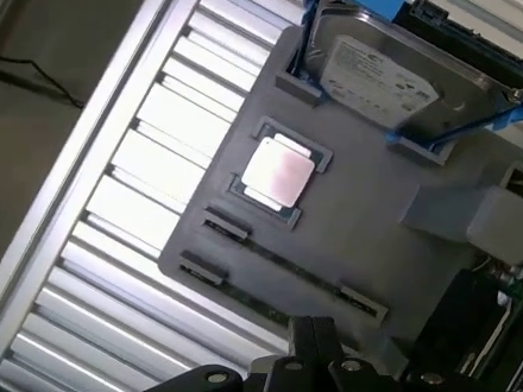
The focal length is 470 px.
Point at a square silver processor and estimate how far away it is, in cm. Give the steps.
Location: (281, 166)
Edges: (262, 202), (294, 142)
Size in pixels = sqrt((294 - 262)^2 + (202 - 142)^2) = 68 px
Real size ≈ 4.8 cm
Distance = focal length * real size / size in pixels = 470 * 4.8 / 68 = 33.2 cm
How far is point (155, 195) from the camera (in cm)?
35.6
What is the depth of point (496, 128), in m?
0.227
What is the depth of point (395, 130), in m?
0.326
